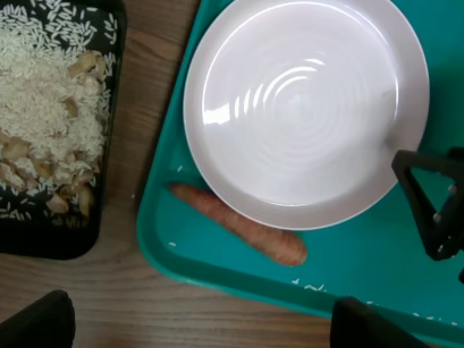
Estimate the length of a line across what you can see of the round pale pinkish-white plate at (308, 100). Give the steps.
Real span: about 18.6 cm
Edges: (184, 102), (428, 102)
Span in the image = 428 - 184 = 244 px
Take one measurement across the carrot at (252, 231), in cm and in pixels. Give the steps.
Real span: about 11.5 cm
Edges: (174, 194), (305, 256)
Span in the image = sqrt((305 - 174)^2 + (256 - 194)^2) = 145 px
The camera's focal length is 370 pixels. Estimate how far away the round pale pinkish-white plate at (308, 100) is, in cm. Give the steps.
Depth = focal length * real span / span in the image = 370 * 18.6 / 244 = 28.2 cm
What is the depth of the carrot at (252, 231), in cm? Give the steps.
Depth = focal length * real span / span in the image = 370 * 11.5 / 145 = 29.3 cm
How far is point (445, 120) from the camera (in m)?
0.303
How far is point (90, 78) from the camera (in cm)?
26.5
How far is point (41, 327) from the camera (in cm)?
8.0
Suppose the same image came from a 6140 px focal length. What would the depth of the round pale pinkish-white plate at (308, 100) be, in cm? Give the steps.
Depth = focal length * real span / span in the image = 6140 * 18.6 / 244 = 468.0 cm
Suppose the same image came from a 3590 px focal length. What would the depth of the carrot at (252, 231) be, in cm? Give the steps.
Depth = focal length * real span / span in the image = 3590 * 11.5 / 145 = 284.7 cm
